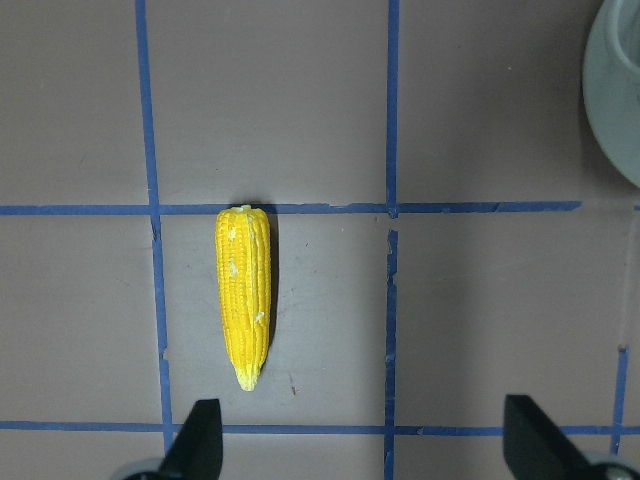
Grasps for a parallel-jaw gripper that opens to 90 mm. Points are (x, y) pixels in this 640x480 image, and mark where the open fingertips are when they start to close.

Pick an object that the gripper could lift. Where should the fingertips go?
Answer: [[213, 300], [282, 300]]

